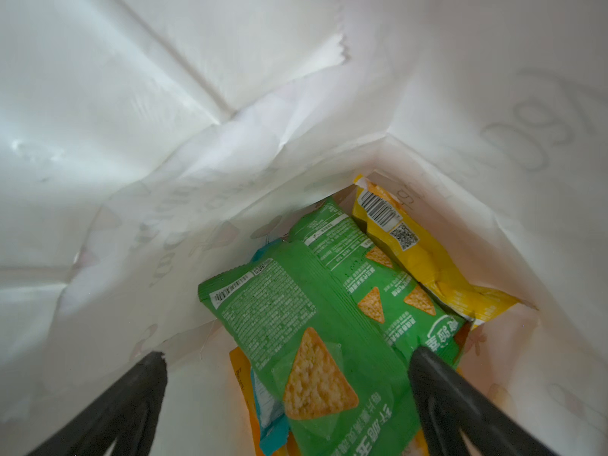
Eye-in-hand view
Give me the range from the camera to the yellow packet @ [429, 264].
0.172 m
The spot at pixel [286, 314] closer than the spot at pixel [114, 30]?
No
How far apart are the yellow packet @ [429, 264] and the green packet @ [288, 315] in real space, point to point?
0.096 m
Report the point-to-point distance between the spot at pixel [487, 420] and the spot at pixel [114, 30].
0.110 m
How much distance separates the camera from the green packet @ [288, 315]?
0.159 m
